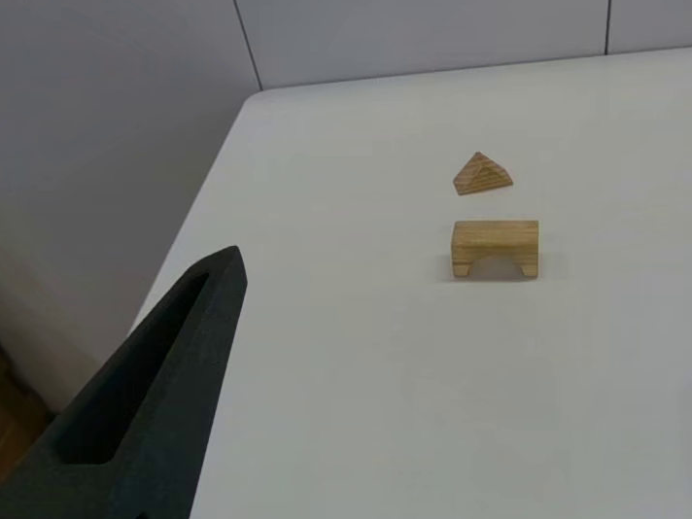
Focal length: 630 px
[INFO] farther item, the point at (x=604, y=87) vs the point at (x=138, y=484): The point at (x=604, y=87).
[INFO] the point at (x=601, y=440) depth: 319 mm.
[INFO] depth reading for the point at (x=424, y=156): 584 mm.
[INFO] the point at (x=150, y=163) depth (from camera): 865 mm.
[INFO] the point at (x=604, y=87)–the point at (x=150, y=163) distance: 570 mm.
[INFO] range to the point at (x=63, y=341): 1203 mm.
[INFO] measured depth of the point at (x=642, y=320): 377 mm.
